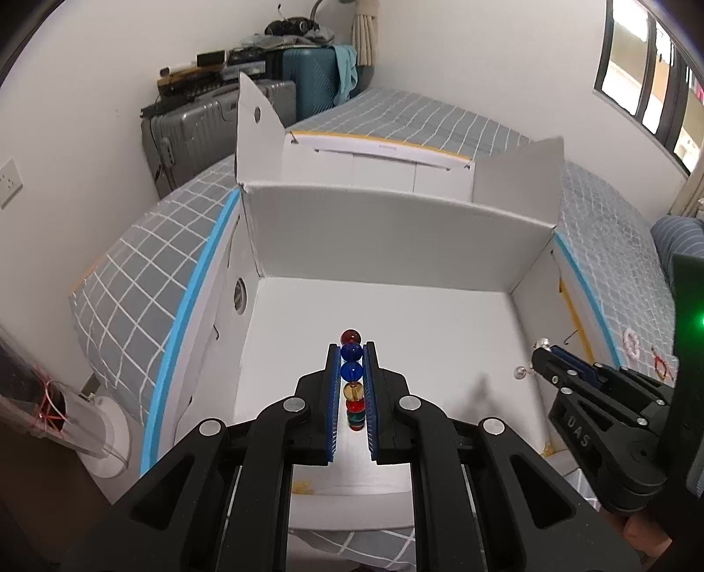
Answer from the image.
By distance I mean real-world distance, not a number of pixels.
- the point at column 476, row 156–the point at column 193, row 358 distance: 87.3 centimeters
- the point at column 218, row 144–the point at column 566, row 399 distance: 76.1 centimeters
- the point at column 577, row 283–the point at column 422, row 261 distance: 17.5 centimeters
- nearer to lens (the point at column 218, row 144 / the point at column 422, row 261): The point at column 422, row 261
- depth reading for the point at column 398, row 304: 29.8 centimeters
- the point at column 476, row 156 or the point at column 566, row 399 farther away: The point at column 476, row 156
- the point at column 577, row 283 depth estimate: 20.1 centimeters
